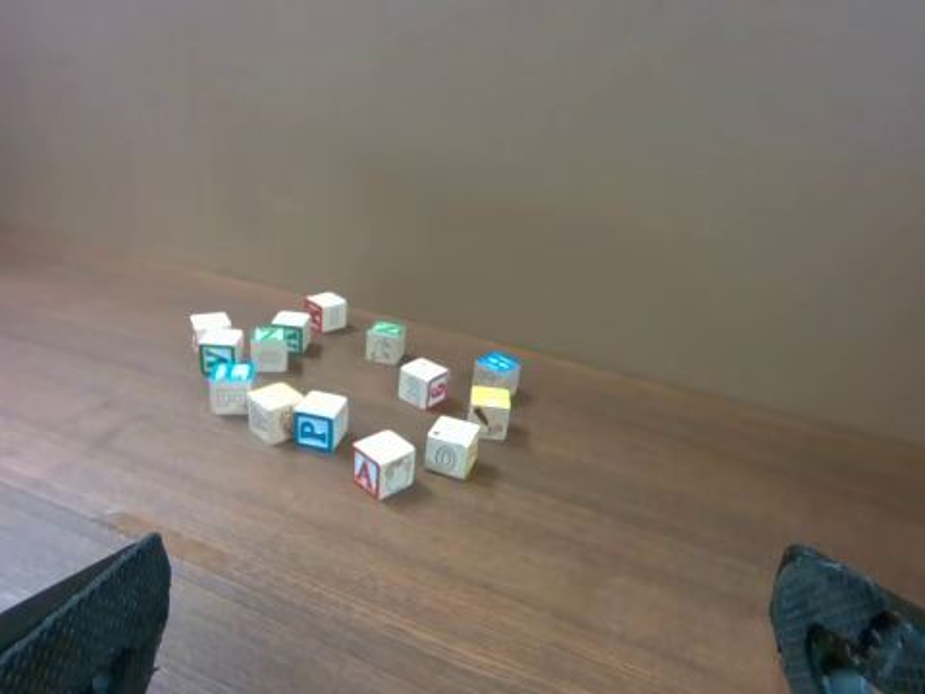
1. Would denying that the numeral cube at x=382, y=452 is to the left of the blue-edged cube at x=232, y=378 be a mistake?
no
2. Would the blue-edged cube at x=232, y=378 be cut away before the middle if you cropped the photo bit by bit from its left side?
yes
